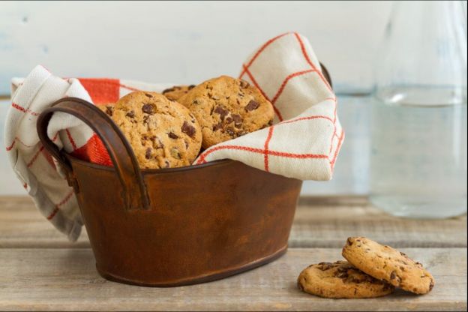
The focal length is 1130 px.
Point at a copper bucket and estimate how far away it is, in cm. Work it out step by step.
Location: (172, 210)
Edges: (42, 142), (285, 246)
Size in pixels = √((285 − 42)² + (246 − 142)²) = 264 px
True size ≈ 19.5 cm
Depth = focal length × true size / size in pixels = 1130 × 19.5 / 264 = 83.5 cm
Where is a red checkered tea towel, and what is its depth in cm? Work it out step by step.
Location: (262, 150)
Edges: (7, 147), (334, 105)
Size in pixels = √((334 − 7)² + (147 − 105)²) = 330 px
True size ≈ 25.1 cm
Depth = focal length × true size / size in pixels = 1130 × 25.1 / 330 = 85.9 cm
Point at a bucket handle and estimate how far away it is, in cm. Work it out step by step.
Location: (109, 141)
Edges: (53, 103), (148, 198)
Size in pixels = √((148 − 53)² + (198 − 103)²) = 134 px
True size ≈ 9.3 cm
Depth = focal length × true size / size in pixels = 1130 × 9.3 / 134 = 78.4 cm
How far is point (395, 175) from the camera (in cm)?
105.4
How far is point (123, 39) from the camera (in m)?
1.071
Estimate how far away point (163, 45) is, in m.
1.076
